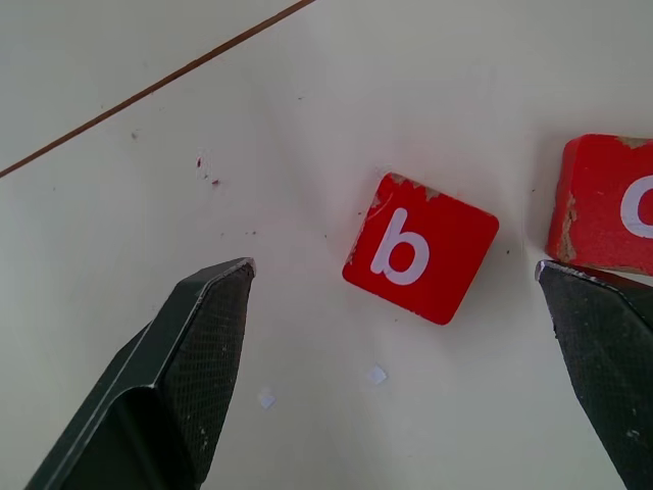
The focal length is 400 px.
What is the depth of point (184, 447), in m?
0.06
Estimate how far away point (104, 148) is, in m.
0.14
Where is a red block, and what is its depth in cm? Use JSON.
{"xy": [422, 242], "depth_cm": 10.8}
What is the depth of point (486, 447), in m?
0.12
